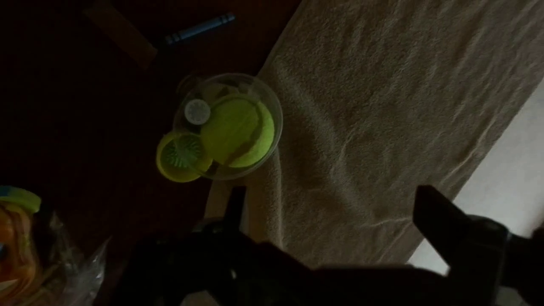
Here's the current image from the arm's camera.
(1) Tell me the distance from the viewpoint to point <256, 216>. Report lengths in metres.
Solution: 0.432 m
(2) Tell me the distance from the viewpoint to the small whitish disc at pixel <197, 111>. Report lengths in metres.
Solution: 0.234 m
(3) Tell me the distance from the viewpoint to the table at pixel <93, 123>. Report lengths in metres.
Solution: 0.316 m
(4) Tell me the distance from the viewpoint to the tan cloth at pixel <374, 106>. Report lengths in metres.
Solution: 0.461 m
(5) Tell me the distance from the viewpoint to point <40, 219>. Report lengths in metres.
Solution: 0.312 m
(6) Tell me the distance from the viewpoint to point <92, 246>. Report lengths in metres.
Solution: 0.375 m
